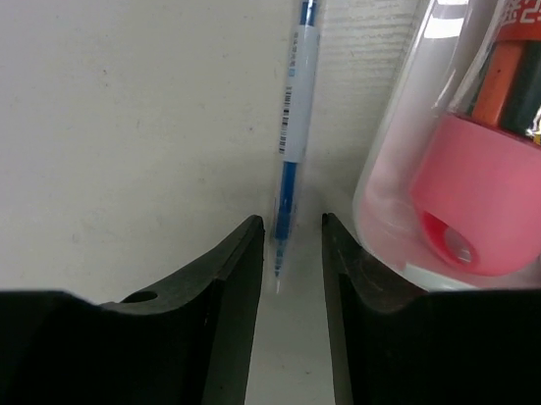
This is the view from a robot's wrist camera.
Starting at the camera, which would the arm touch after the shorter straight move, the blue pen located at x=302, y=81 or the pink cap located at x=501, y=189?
the pink cap
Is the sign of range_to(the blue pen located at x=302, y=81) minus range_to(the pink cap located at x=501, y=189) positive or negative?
positive
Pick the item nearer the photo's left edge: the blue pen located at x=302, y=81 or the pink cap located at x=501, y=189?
the blue pen
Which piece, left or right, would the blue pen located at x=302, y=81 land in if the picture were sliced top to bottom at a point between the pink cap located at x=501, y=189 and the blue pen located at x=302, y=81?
left
